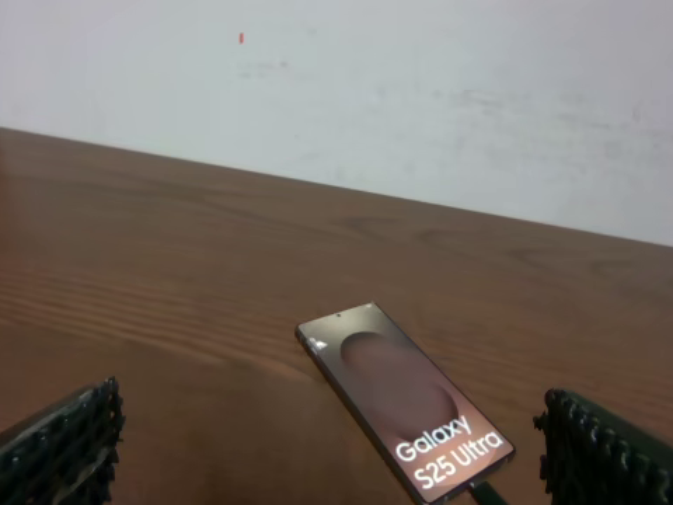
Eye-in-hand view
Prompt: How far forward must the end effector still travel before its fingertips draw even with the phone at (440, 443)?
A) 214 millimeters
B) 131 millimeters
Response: B

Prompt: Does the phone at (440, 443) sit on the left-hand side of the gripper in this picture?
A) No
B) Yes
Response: A

